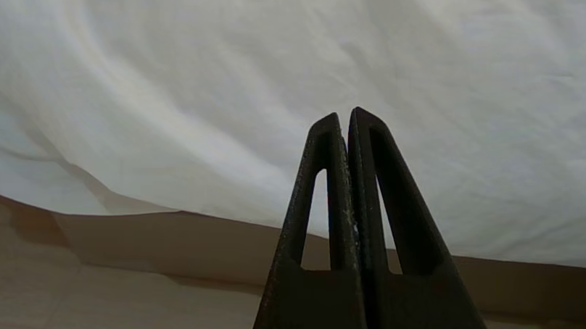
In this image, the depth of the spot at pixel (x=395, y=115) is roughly 37.4 centimeters.
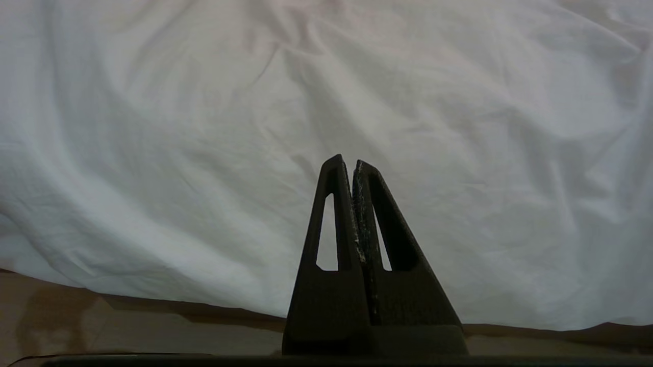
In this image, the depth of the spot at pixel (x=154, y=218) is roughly 30.0 centimeters.
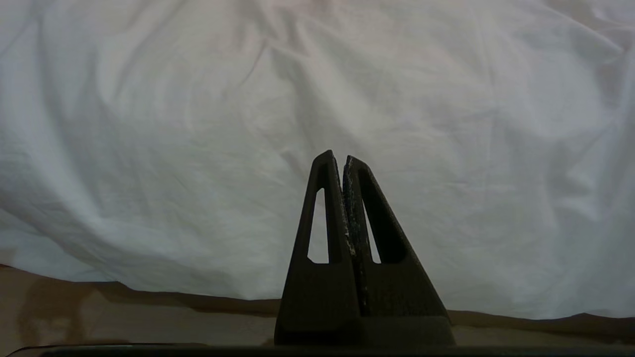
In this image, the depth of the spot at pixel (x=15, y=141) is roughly 27.6 centimeters.
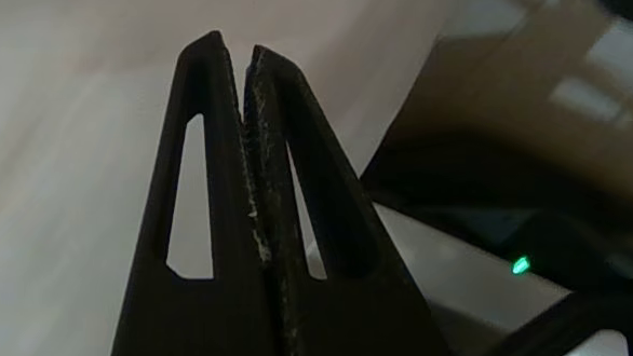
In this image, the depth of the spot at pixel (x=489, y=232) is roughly 58.4 centimeters.
